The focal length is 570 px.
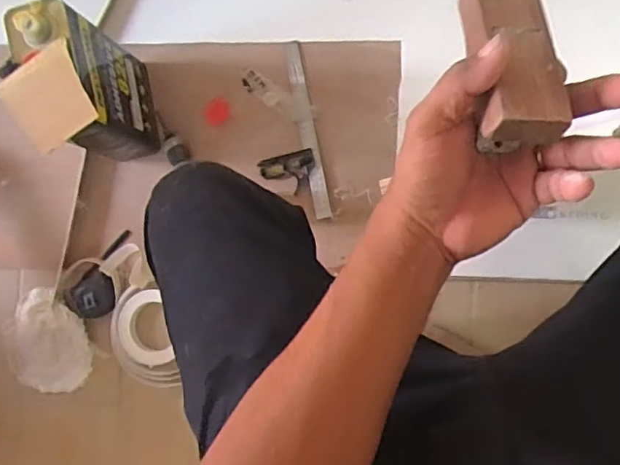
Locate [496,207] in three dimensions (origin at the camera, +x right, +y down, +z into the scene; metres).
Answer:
(0.119, -0.016, 0.361)

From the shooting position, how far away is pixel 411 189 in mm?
348

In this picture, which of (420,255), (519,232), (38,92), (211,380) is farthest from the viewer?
(519,232)

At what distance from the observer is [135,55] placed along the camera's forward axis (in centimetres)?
99.4

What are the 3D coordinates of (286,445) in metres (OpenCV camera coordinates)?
(-0.012, 0.112, 0.294)

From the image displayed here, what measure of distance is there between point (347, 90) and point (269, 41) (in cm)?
15.3

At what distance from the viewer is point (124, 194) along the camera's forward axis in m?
1.032

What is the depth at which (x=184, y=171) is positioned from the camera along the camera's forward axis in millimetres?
543

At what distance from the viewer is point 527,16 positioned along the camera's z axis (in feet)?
1.140

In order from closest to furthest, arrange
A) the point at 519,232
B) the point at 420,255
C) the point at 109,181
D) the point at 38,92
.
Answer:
the point at 420,255 → the point at 38,92 → the point at 519,232 → the point at 109,181

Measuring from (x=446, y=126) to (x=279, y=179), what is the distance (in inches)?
25.24

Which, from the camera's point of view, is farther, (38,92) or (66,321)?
(66,321)

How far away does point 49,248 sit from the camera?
3.561 ft

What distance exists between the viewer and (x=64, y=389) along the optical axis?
3.390 ft

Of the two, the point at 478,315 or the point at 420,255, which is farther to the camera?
the point at 478,315

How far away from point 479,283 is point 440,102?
666mm

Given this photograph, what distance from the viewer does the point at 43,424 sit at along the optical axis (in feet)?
3.773

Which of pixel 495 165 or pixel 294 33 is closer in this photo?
pixel 495 165

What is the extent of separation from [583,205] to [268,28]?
0.589 m

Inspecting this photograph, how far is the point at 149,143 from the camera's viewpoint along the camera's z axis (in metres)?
0.948

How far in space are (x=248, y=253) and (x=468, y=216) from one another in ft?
0.644

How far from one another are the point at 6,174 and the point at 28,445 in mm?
555

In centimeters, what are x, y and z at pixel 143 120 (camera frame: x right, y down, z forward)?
(-27.2, -18.2, 95.5)
